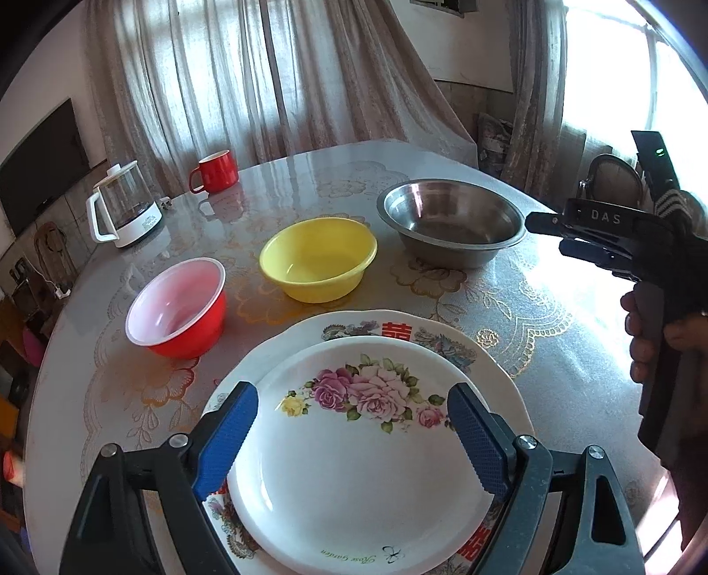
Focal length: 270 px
The spot at 439,127 lies at roughly one hundred forty-three centimetres from the camera.
In camera coordinates, the spot at 556,257 has a depth of twenty-eight centimetres.
Between the spot at 492,153 and the spot at 379,99, the object deeper in the scene is the spot at 492,153.
The camera sees the spot at 275,155 at a depth of one hundred forty-seven centimetres.
Comparing how far the spot at 448,491 and the spot at 435,143 are from the camera, the nearer is the spot at 448,491.
A string stretched from the spot at 492,153 to the spot at 448,491 would measure two hundred fifty centimetres.
